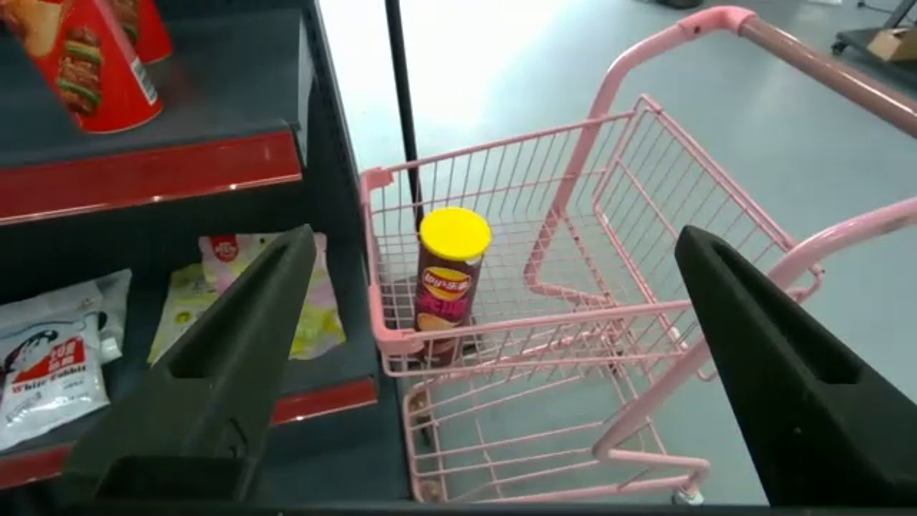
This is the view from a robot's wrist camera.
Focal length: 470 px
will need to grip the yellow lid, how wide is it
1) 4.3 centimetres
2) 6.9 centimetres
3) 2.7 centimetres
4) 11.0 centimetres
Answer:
2
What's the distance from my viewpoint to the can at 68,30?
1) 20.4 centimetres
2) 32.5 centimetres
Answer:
2
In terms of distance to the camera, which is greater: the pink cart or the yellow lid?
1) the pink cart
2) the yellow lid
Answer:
1
